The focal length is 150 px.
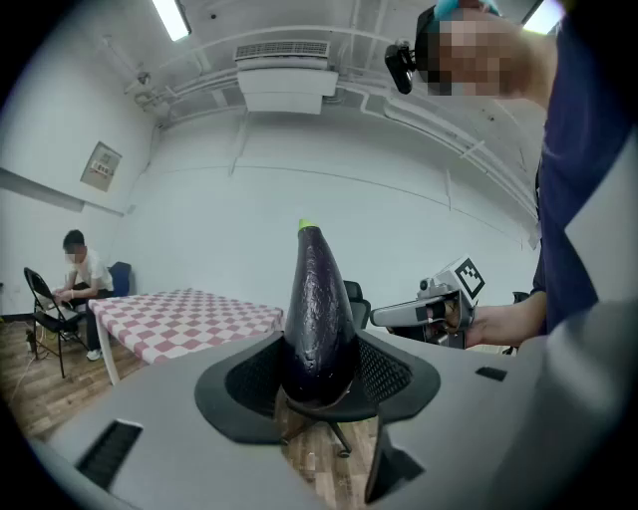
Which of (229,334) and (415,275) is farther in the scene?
(415,275)

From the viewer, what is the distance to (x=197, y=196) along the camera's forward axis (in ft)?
4.543

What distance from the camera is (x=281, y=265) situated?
1341mm

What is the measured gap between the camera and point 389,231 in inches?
55.39

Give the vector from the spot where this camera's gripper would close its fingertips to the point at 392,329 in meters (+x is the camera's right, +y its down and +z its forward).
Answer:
(0.114, 0.070, 0.108)

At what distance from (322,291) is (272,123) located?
2260 mm

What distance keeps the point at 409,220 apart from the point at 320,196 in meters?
0.963

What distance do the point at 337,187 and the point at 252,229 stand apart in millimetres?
931

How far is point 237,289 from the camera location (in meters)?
1.310

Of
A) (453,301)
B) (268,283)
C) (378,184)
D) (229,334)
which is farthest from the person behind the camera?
(378,184)

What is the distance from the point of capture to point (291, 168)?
1431 mm

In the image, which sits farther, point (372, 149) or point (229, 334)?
point (372, 149)

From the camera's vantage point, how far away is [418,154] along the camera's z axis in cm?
150.2

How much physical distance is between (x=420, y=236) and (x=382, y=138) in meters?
1.279

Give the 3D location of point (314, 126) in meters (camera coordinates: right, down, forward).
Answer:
(-0.045, -1.565, 1.486)

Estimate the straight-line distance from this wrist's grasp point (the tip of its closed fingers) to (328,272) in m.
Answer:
0.040

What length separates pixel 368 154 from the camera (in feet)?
4.831

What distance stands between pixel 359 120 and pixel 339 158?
2.494 feet

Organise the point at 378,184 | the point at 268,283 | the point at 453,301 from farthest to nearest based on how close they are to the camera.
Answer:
the point at 378,184, the point at 268,283, the point at 453,301

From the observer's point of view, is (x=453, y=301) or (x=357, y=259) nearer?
(x=453, y=301)

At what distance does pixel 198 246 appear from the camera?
4.377 ft

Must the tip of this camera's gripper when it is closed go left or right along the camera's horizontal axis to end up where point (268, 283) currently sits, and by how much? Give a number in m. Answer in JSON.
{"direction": "left", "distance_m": 0.462}

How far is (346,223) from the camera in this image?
1396 mm

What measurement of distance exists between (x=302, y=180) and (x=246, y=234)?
770mm

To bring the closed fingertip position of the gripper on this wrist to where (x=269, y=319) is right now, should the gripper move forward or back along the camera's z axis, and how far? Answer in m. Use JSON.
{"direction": "forward", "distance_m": 0.889}

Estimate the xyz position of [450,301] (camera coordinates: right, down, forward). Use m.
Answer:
(0.210, 0.074, 0.188)

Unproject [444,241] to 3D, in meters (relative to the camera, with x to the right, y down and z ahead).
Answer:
(1.446, -0.155, 1.427)
